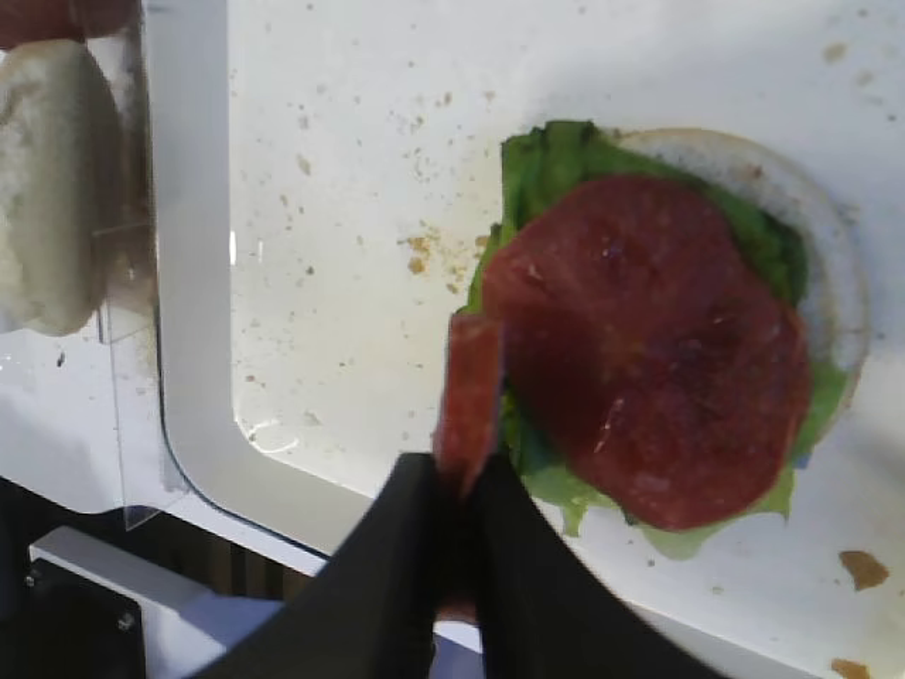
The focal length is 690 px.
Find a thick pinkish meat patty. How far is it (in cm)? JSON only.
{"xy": [470, 389], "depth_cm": 10.5}
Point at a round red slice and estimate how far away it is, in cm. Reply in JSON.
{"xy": [651, 347], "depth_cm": 15.6}
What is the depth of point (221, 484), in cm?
25.0
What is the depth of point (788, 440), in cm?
14.7
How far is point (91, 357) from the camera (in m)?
0.297
